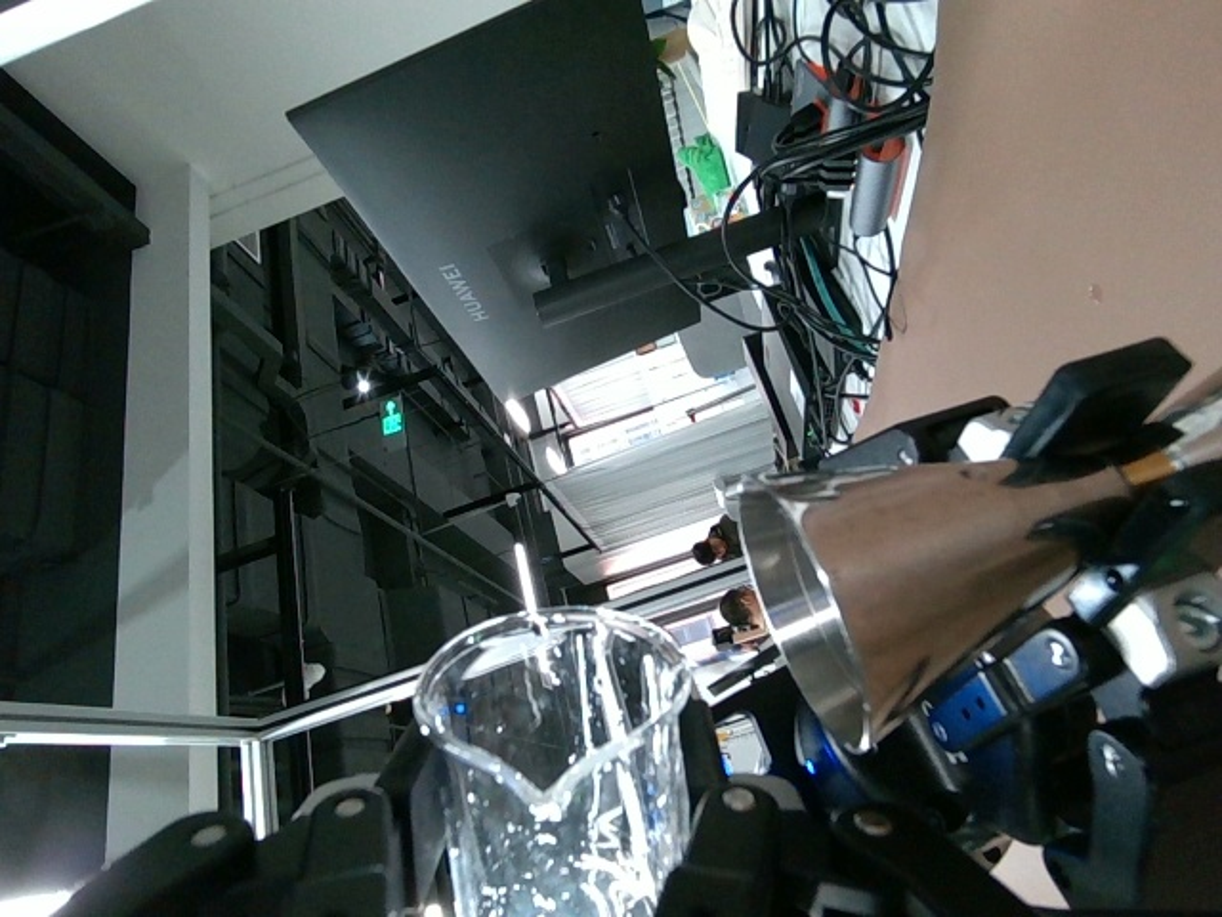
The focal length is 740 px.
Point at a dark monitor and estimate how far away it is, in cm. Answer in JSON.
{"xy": [482, 153], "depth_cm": 70.0}
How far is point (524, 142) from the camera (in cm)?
70.4
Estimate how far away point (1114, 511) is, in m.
0.131
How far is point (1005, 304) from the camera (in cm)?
46.0
